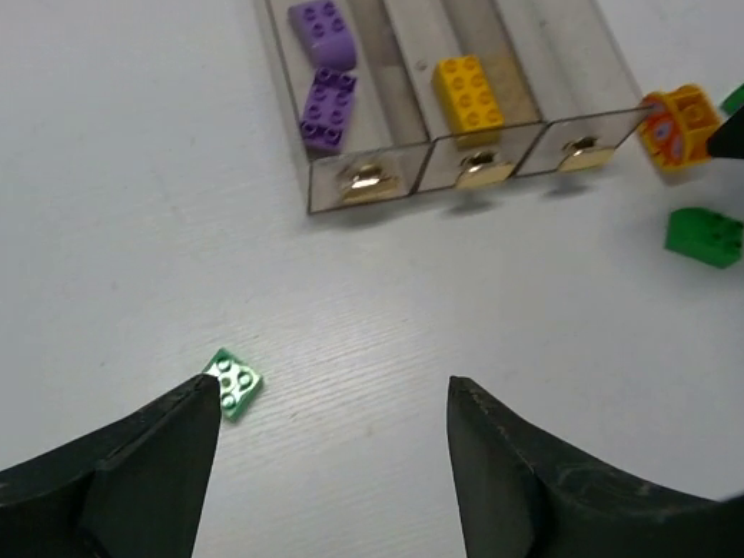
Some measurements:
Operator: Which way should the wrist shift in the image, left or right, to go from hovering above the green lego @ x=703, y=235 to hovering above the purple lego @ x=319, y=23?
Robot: left
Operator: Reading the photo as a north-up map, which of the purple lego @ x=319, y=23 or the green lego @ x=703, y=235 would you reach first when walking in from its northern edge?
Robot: the purple lego
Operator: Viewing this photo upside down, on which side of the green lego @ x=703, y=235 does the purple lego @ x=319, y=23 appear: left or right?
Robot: right
